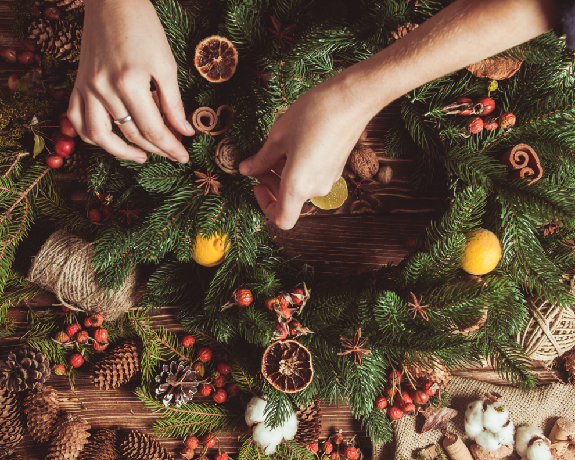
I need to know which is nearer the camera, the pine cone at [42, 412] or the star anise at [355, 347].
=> The star anise.
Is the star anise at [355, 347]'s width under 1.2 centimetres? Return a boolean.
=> False
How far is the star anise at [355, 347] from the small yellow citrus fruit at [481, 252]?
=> 13.6 centimetres.
